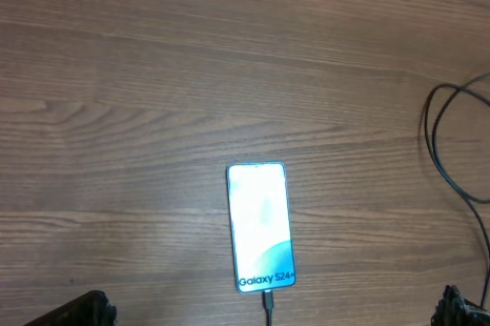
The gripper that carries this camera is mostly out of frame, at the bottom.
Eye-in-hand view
Report the distance the phone at <258, 179> lies ahead of the fingertips along the gripper's heading.
a) 32.5 cm
b) 17.1 cm
a

How far do I shift left or right to line up with the phone at <258, 179>?
a) 2.6 cm left
b) 2.6 cm right
a

